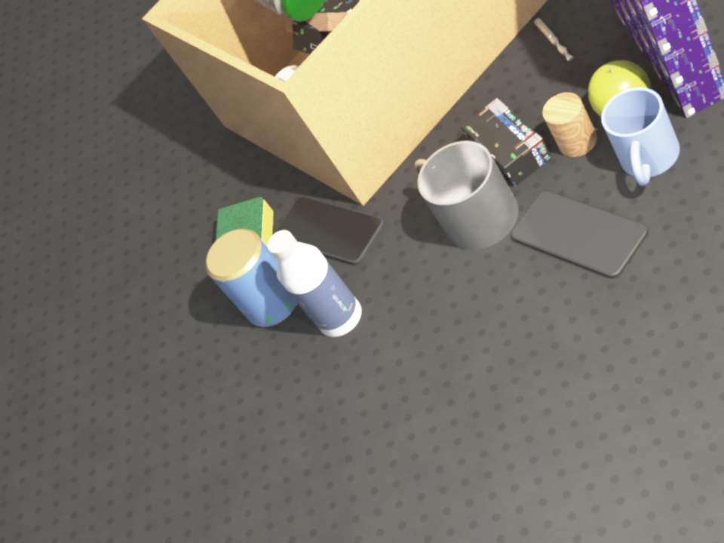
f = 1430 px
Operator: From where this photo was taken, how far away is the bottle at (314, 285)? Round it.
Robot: 5 feet.
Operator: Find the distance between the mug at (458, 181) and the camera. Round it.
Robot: 6 feet.
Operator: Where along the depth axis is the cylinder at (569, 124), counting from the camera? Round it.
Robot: 5 feet.
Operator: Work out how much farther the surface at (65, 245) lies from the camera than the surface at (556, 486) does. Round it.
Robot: 2 feet.
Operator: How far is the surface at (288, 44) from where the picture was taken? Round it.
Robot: 6 feet.
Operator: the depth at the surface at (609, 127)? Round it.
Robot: 5 feet.
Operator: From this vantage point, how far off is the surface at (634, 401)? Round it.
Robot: 5 feet.
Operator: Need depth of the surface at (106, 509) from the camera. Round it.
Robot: 5 feet.
